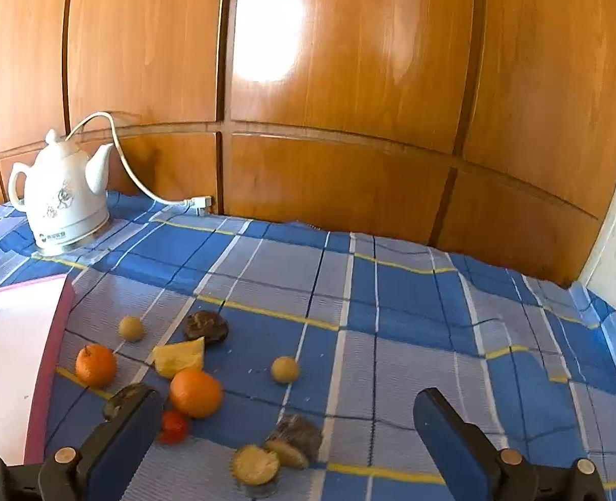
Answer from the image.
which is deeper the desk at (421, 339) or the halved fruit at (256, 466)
The desk, by depth.
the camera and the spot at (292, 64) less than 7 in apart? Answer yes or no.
no
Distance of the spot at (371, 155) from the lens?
It's about 48.4 cm away.
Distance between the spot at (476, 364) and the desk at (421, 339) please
Around 7.5 cm.
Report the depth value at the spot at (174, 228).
Around 47.4 cm.
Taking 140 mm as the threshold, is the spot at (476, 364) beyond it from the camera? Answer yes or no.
yes
